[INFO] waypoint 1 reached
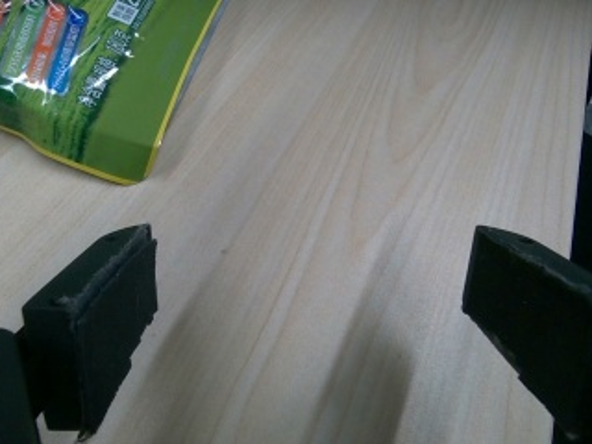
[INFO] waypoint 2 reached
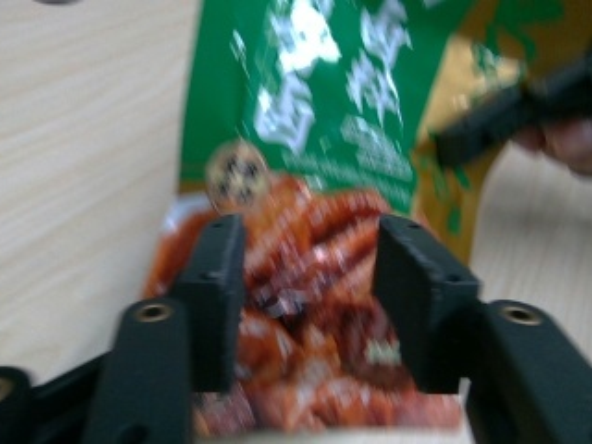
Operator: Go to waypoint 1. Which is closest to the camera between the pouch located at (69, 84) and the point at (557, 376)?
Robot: point at (557, 376)
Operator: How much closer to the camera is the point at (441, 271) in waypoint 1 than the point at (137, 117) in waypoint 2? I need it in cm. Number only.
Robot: 13.9
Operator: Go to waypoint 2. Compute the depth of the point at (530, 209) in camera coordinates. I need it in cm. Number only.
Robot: 31.2
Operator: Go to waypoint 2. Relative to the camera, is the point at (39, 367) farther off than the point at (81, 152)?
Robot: no
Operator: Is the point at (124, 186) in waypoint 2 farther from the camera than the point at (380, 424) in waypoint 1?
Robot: yes
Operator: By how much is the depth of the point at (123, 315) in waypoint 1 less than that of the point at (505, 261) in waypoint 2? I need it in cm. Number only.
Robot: 19.5
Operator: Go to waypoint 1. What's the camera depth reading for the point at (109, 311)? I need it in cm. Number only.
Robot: 6.9
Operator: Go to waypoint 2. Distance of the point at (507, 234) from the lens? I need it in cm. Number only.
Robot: 28.8
